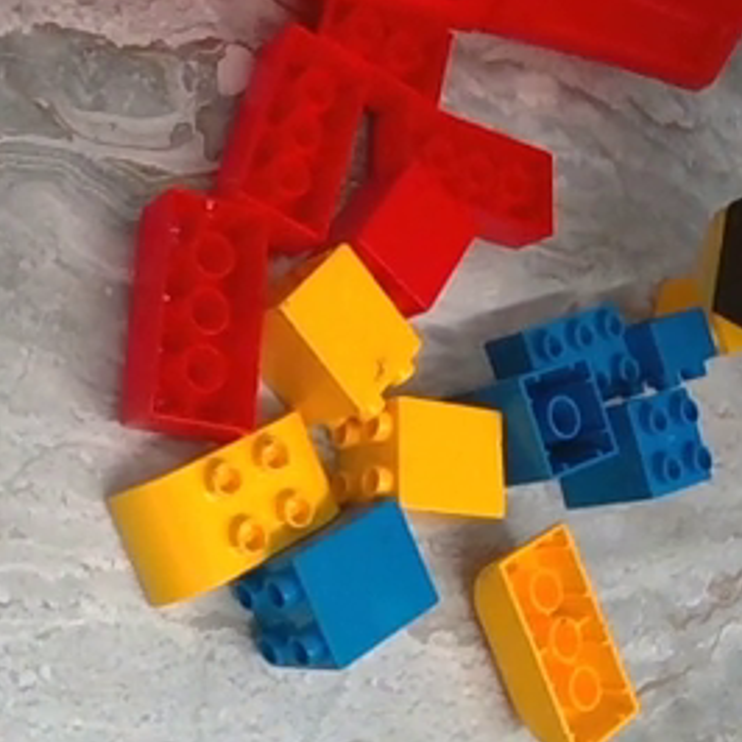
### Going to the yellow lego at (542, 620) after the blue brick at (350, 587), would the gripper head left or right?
right

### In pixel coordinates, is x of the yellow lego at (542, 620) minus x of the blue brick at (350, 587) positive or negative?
positive

